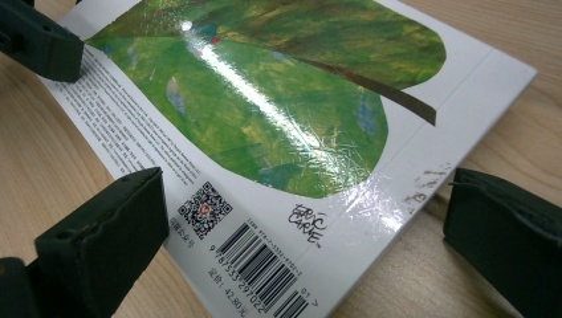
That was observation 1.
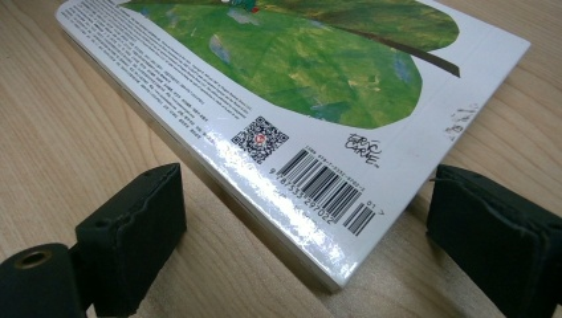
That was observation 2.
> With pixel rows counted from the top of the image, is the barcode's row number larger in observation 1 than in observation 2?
Yes
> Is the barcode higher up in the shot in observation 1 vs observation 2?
No
